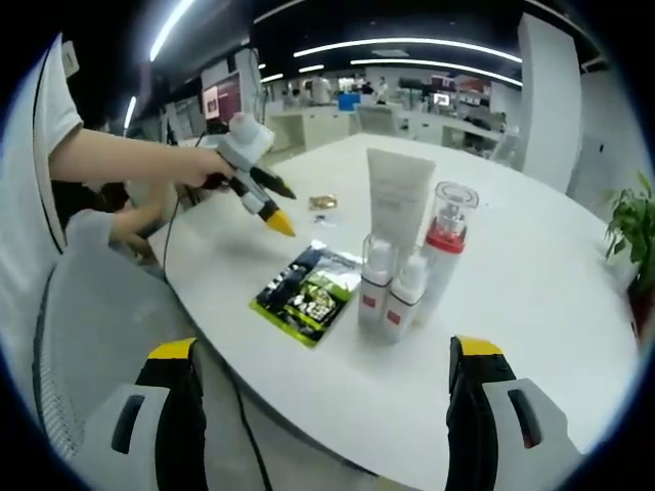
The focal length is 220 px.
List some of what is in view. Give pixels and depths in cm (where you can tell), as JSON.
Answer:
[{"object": "tall white tube", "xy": [398, 199], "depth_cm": 17.8}, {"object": "green packet", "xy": [307, 292], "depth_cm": 29.5}, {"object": "clear-capped pump bottle", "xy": [447, 240]}]

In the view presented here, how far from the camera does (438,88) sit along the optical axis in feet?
10.878

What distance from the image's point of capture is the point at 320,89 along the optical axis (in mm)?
3857

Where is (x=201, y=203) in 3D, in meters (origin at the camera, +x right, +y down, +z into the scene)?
(-0.377, -0.134, 0.583)

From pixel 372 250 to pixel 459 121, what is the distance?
3249mm

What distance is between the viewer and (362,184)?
55.5 cm

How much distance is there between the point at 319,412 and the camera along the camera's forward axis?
0.561ft

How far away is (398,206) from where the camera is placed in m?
0.180

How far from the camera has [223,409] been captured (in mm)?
180

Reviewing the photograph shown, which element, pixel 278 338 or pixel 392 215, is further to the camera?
pixel 278 338

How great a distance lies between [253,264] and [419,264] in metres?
0.274

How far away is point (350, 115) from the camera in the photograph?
2.228 m

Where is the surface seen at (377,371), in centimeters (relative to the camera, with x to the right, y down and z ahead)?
(5.7, 13.5, 20.1)

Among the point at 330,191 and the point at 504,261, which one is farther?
the point at 330,191

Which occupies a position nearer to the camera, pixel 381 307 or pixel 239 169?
pixel 381 307

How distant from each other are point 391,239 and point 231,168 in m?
0.247

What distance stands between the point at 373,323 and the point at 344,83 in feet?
18.654

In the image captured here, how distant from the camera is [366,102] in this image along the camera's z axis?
251.5 centimetres
